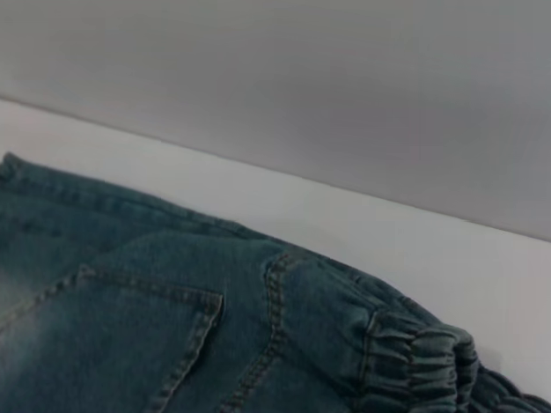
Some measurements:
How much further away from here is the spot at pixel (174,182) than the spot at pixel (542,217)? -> The spot at pixel (174,182) is farther by 12.4 centimetres.
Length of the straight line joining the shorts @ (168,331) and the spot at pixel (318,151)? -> About 15.9 centimetres.
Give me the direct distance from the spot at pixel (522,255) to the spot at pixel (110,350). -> That's roughly 26.0 centimetres.
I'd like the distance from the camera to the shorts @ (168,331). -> 33.0 centimetres or so.
